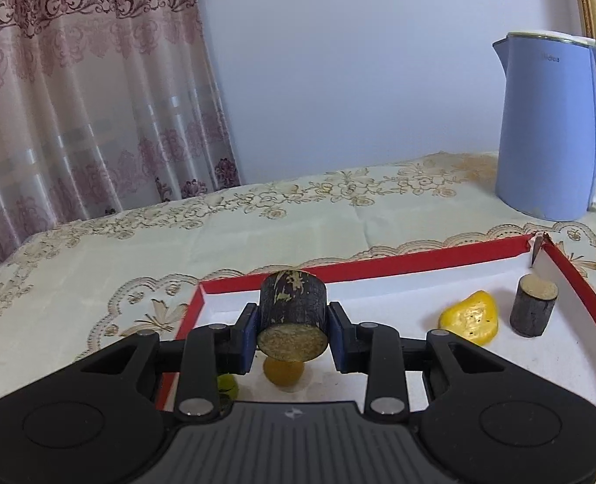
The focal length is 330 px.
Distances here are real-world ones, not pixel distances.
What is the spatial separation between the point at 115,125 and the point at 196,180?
0.406 m

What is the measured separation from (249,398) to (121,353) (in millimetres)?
142

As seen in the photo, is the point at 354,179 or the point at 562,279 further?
the point at 354,179

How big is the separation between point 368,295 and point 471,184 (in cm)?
28.0

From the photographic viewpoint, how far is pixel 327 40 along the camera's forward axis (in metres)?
0.911

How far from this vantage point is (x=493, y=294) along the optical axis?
0.239m

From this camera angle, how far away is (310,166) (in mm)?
1178

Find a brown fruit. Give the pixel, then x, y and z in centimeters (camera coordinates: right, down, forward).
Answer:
[282,374], at (-1.0, 8.6, 20.0)

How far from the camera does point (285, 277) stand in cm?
14.2

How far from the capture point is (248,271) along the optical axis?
1.105ft

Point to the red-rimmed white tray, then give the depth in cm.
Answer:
(426,253), 25.7 cm

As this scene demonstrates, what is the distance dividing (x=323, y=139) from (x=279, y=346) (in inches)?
41.90

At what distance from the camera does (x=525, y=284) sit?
199mm

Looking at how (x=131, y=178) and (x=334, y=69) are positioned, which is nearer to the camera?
(x=131, y=178)

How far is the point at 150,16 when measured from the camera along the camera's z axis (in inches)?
32.30

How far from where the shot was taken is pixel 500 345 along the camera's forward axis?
0.646 feet

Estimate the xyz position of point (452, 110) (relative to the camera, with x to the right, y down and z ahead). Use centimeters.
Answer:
(50.5, -42.6, 91.7)

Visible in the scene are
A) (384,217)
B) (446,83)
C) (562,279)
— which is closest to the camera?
(562,279)

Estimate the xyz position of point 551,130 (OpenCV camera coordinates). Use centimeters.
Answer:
(29.5, -12.6, 27.8)
